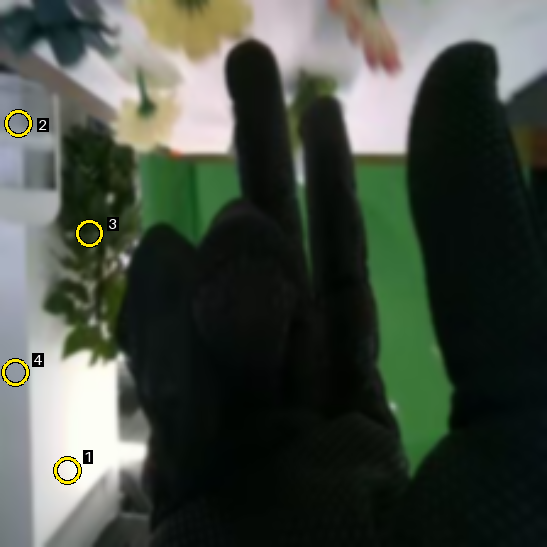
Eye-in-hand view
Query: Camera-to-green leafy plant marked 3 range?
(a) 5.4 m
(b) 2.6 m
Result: b
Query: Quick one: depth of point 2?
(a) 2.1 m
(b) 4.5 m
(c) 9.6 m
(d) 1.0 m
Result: a
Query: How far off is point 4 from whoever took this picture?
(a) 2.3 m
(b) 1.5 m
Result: a
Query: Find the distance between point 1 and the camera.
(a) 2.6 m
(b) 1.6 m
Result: a
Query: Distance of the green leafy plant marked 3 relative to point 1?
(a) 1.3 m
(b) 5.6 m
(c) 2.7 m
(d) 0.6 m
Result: a
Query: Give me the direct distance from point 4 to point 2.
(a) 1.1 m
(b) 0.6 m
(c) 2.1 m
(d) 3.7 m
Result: a
